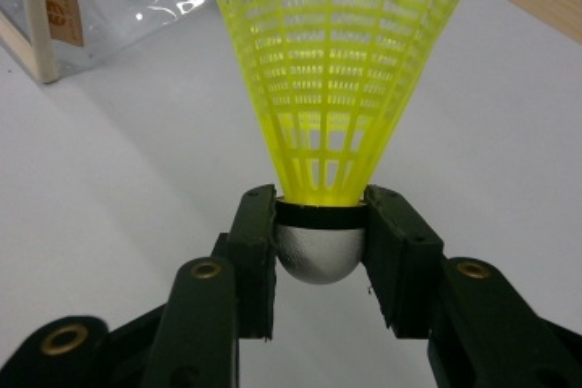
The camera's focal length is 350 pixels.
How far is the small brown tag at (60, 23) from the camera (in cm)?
20.8
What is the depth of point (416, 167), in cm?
21.7
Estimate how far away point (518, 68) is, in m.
0.257
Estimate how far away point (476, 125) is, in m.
0.234
